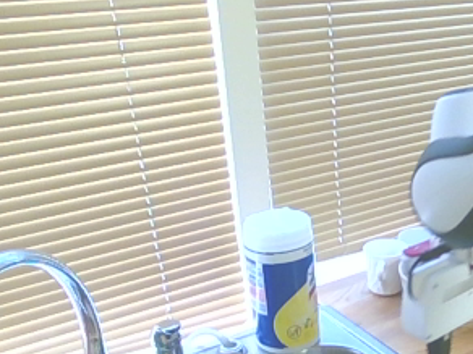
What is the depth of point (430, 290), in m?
0.663
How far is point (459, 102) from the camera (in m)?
0.632
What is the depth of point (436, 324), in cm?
68.3
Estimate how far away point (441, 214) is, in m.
0.547
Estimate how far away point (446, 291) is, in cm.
68.6
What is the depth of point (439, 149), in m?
0.552
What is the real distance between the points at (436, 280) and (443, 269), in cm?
1.6
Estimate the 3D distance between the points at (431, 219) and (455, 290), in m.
0.164
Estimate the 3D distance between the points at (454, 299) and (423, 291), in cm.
5.4
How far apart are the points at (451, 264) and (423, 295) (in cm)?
5.1
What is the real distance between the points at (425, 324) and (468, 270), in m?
0.080
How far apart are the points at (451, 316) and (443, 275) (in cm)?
5.3
